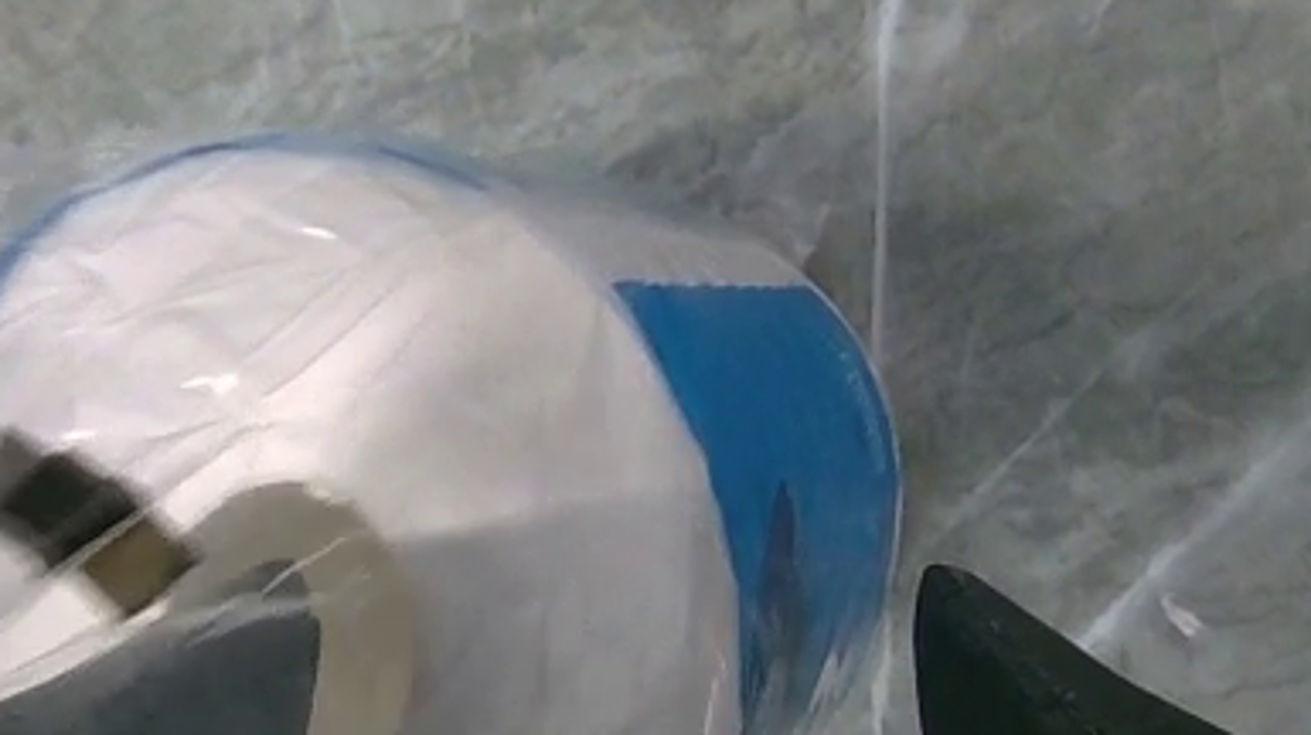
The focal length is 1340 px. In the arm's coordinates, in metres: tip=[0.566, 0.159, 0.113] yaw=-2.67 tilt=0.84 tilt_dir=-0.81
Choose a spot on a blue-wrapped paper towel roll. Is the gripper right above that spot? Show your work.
Blue-wrapped paper towel roll: at (556, 444)
Where the gripper would land: (607, 601)
Gap right in the image ≈ 0.001 m
Gap up in the image ≈ 0.020 m
Image right, in the arm's axes = (cos(yaw), sin(yaw)) = (cos(-2.67), sin(-2.67)) = (-0.891, -0.454)
Image up, in the arm's axes = (-sin(yaw), cos(yaw)) = (0.454, -0.891)
Move = gap right · image right + gap up · image up = 0.001 · (-0.891, -0.454) + 0.020 · (0.454, -0.891) = (0.008, -0.018) m
Goal = tip + move = (0.566, 0.159) + (0.008, -0.018) = (0.574, 0.141) m
Distance to move = √(0.008² + (-0.018)²) = 0.01970 m
Lined up (within 0.02 m)? 0.01970 < 0.02, so yes
